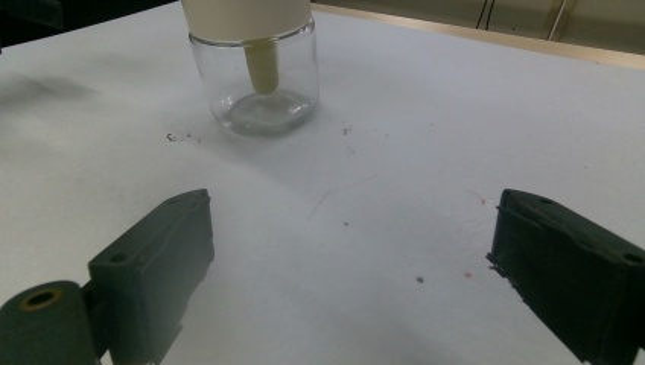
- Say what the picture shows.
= A clear container with a cream-colored top stands on a marked white surface, with two dark gripper fingers in the foreground.
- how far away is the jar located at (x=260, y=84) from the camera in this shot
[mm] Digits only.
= 216
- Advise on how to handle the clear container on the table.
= Grip it gently and keep it upright, since its clear body may be breakable.
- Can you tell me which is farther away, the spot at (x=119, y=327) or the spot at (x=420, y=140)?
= spot at (x=420, y=140)
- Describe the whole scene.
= Two dark gripper fingers reach in from the lower left and right over a white surface with scattered specks and faint reddish marks. Near the top, left of center, stands a clear container with a cream-colored upper part and a yellowish piece hanging down inside it. A light-colored edge runs along the far side of the surface at the upper right.
